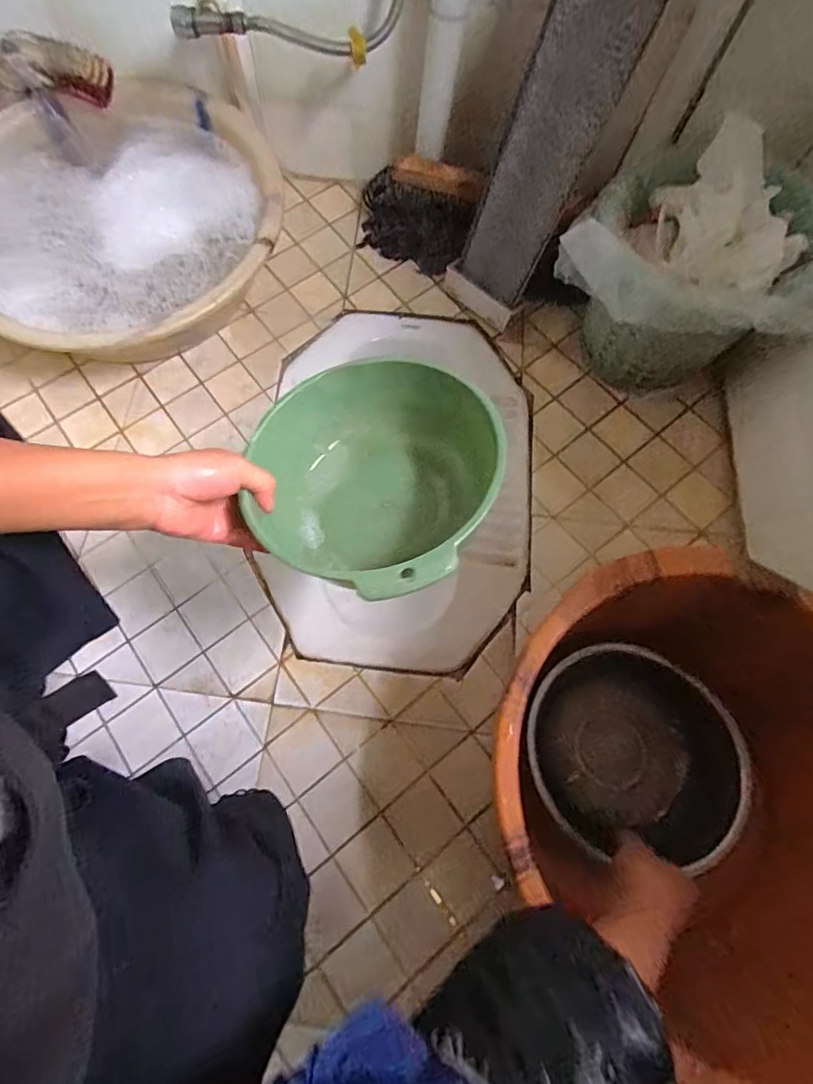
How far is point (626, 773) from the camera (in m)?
0.528
